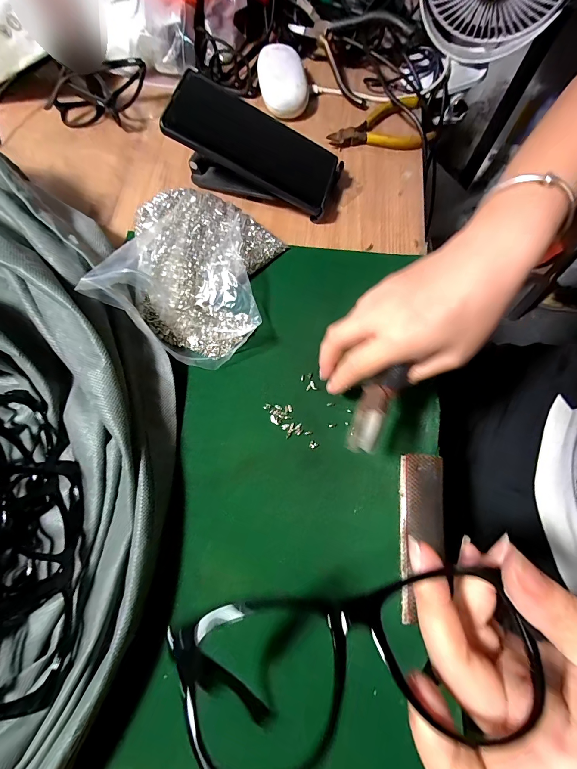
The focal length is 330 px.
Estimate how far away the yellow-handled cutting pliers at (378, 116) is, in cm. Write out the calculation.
Opposite edges: (327, 135), (420, 106)
Physical size parallel to the image plane: about 11.4 cm
Apparent size = sqrt((420 - 327)^2 + (135 - 106)^2) = 97 px
Depth = focal length * physical size / apparent size = 330 * 11.4 / 97 = 38.8 cm
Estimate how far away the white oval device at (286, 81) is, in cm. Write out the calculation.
Opposite edges: (274, 43), (291, 120)
Physical size parallel to the image plane: about 9.3 cm
Apparent size = sqrt((291 - 274)^2 + (120 - 43)^2) = 79 px
Depth = focal length * physical size / apparent size = 330 * 9.3 / 79 = 38.8 cm
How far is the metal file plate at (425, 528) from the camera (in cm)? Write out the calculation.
Opposite edges: (413, 453), (415, 625)
Physical size parallel to the image plane: about 13.1 cm
Apparent size = sqrt((415 - 413)^2 + (625 - 453)^2) = 172 px
Depth = focal length * physical size / apparent size = 330 * 13.1 / 172 = 25.1 cm
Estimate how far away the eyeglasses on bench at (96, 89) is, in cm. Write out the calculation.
Opposite edges: (51, 94), (140, 93)
Physical size parallel to the image plane: about 10.5 cm
Apparent size = sqrt((140 - 51)^2 + (94 - 93)^2) = 89 px
Depth = focal length * physical size / apparent size = 330 * 10.5 / 89 = 38.9 cm
